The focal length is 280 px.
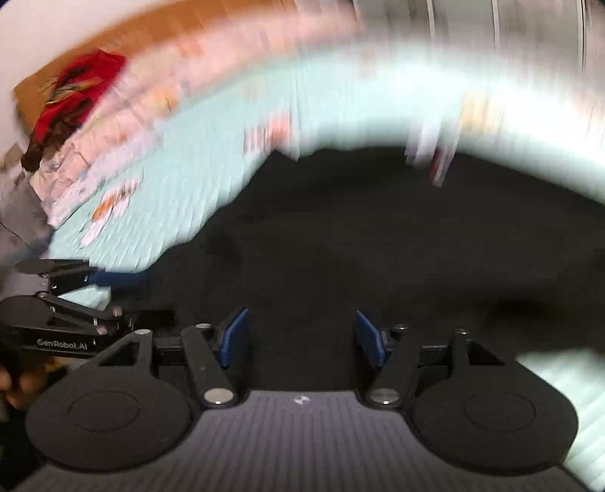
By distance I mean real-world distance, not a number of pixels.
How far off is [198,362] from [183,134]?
0.581 m

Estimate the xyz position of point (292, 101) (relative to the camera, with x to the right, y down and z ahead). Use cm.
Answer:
(-2.4, -34.8, 60.5)

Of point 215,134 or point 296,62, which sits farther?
point 296,62

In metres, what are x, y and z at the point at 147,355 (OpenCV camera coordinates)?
(-0.047, 0.033, 0.072)

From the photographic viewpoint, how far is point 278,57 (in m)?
1.049

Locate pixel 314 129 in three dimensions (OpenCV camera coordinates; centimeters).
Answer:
(2.0, -20.8, 46.2)

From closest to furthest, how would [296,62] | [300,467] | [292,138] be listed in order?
[300,467] < [292,138] < [296,62]

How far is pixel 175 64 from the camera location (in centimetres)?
82.4

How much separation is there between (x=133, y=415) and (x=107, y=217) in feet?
1.284

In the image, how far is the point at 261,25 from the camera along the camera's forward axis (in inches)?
42.53

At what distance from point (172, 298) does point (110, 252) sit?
0.178 meters

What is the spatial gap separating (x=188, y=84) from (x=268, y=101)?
0.449m

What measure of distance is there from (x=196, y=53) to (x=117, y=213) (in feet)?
3.041

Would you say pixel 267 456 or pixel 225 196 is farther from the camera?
pixel 225 196

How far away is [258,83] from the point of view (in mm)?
805

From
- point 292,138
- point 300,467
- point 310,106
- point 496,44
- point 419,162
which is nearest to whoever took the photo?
point 300,467

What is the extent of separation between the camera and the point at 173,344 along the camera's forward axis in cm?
8.1

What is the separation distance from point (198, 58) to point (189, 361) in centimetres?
118.5

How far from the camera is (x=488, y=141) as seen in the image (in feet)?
1.347

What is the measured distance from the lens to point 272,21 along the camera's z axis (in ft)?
3.667

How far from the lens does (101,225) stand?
0.324 m

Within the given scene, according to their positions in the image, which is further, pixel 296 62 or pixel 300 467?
pixel 296 62

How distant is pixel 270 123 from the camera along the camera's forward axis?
508mm
